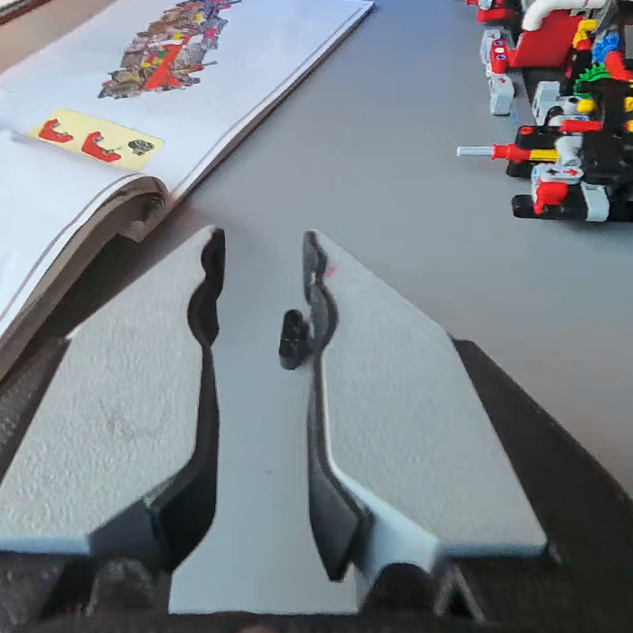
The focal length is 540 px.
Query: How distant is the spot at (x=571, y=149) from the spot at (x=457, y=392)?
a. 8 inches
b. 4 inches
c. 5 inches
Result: a. 8 inches
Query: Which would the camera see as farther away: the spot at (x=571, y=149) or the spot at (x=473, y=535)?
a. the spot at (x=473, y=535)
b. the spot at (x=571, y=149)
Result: b. the spot at (x=571, y=149)
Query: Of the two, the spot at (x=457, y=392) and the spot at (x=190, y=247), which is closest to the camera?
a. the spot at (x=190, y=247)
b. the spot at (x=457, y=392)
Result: b. the spot at (x=457, y=392)
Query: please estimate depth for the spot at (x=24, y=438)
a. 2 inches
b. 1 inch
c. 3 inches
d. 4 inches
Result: c. 3 inches
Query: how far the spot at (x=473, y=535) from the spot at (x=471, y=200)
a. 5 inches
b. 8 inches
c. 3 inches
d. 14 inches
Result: b. 8 inches
